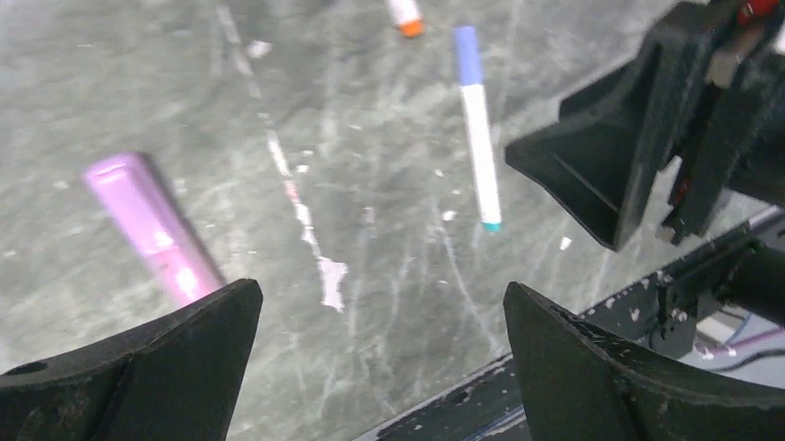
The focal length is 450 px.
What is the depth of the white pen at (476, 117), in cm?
27.1
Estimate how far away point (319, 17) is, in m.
0.21
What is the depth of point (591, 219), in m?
0.21
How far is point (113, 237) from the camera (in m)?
0.21
